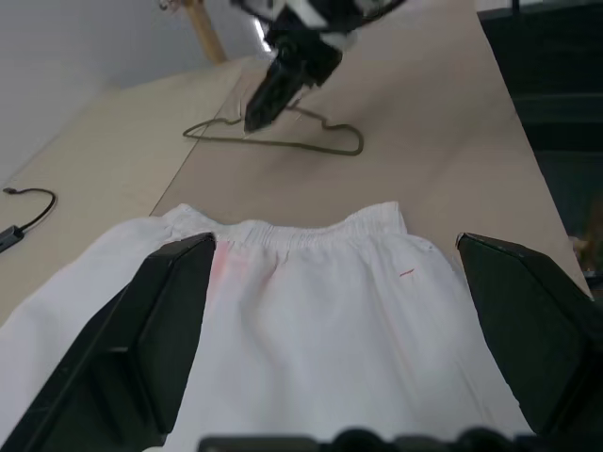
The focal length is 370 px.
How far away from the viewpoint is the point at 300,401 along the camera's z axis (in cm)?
20.3

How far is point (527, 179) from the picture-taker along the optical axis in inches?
11.15

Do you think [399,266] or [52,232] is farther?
[52,232]

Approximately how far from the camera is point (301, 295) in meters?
0.255

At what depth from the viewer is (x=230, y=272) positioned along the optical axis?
0.953ft

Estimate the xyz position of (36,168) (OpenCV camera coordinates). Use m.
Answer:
(-0.487, -0.106, 0.665)

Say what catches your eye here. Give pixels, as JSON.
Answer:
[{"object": "wire hanger", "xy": [283, 139]}]

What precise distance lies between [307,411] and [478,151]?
0.257 meters

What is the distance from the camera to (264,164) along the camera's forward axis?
16.37 inches

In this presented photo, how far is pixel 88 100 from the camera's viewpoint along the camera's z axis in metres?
0.765

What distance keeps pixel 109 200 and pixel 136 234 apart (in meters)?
0.161

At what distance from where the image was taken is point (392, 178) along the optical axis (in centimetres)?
33.2

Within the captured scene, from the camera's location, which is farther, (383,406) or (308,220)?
(308,220)

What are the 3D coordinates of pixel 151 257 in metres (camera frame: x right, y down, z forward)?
(-0.033, 0.007, 0.079)

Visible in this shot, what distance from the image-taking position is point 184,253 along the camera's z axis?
3.25 inches

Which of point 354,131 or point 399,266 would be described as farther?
point 354,131

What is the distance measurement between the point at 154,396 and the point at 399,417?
150mm

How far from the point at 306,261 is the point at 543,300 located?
0.212 meters
